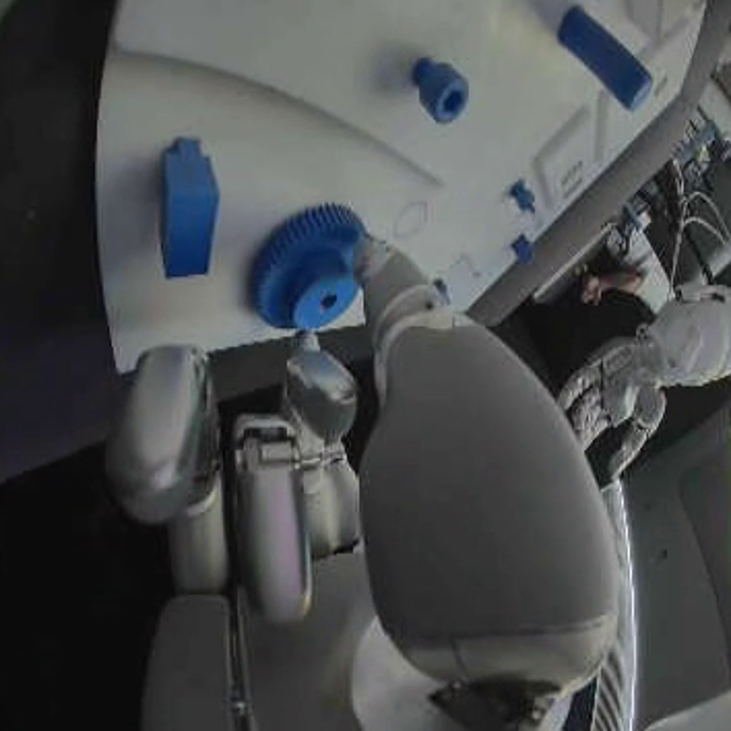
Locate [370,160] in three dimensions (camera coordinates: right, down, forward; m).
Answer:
(0.002, -0.068, 0.104)

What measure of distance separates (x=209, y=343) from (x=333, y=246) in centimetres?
7.7

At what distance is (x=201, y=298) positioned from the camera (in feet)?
0.355

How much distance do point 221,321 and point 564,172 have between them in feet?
0.883

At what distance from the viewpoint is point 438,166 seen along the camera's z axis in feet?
0.416

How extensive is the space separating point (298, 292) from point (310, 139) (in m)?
0.048

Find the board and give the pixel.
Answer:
[302,17]

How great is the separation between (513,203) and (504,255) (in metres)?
0.103

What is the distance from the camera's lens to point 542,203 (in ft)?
0.741

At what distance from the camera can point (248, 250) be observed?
0.349 ft

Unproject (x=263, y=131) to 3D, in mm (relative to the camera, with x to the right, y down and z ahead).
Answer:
(-31, -57, 71)

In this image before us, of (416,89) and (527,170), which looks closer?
(416,89)

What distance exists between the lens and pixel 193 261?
6.4 cm

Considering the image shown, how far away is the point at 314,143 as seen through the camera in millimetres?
85

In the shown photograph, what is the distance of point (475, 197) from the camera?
166mm

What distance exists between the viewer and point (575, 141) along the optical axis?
14.7cm

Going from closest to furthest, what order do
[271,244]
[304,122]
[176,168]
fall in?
[176,168] < [304,122] < [271,244]

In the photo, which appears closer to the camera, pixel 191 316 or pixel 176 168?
pixel 176 168

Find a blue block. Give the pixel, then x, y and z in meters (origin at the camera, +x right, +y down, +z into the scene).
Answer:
(186, 207), at (-0.040, -0.029, 0.053)

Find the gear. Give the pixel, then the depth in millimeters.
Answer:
(308, 269), 111 millimeters
